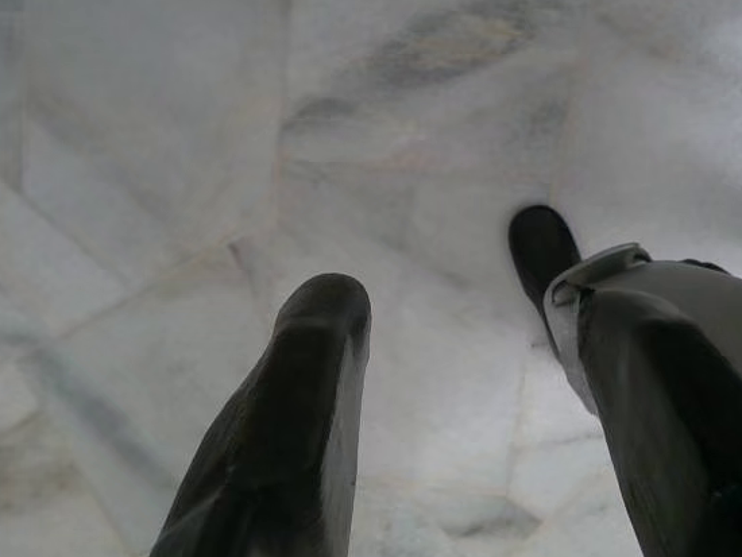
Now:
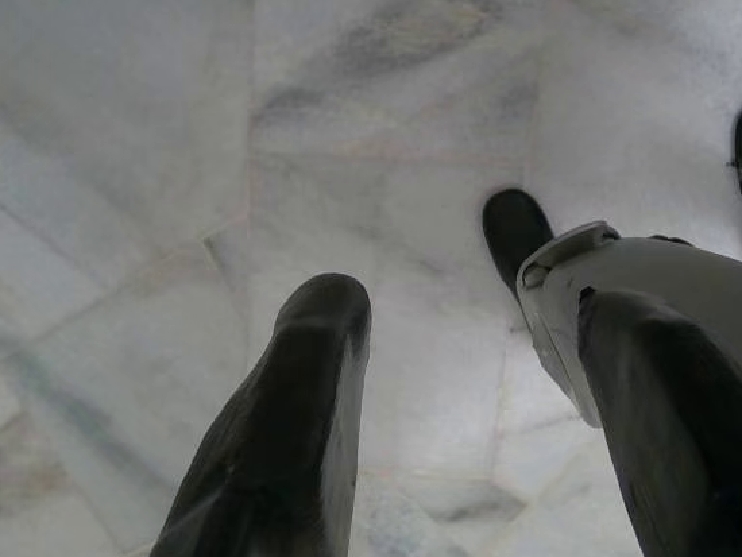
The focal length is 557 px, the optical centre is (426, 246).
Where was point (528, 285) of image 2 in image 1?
[557, 303]
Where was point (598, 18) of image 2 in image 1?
[630, 39]
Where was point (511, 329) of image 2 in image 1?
[533, 344]
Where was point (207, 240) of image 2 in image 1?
[232, 245]
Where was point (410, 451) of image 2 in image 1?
[427, 463]
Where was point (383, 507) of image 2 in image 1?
[397, 519]
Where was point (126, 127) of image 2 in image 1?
[158, 130]
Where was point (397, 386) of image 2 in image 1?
[416, 397]
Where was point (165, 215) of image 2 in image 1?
[192, 218]
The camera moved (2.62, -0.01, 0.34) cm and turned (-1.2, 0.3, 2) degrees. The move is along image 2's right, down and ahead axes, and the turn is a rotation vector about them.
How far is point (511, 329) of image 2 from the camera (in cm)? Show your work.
In image 1: (533, 344)
Lens distortion: small
With the camera's turn undone = (533, 344) rotated by (1.2, -0.3, -2) degrees = (533, 328)
Shift in x = 533 - 511 = 22 px
Pixels from centre = 533 - 426 = 107 px
Depth = (focal length * move right - pixels from centre * move ahead) / shift = (557 * 2.62 - 107 * 0.34) / 22 = (1459.34 - 36.38) / 22 = 1422.96 / 22 = 64.7 cm
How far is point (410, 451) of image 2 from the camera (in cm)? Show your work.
In image 1: (427, 463)
Lens distortion: small
With the camera's turn undone = (427, 463) rotated by (1.2, -0.3, -2) degrees = (431, 450)
Shift in x = 431 - 410 = 21 px
Pixels from centre = 431 - 426 = 5 px
Depth = (focal length * move right - pixels from centre * move ahead) / shift = (557 * 2.62 - 5 * 0.34) / 21 = (1459.34 - 1.7) / 21 = 1457.64 / 21 = 69.4 cm
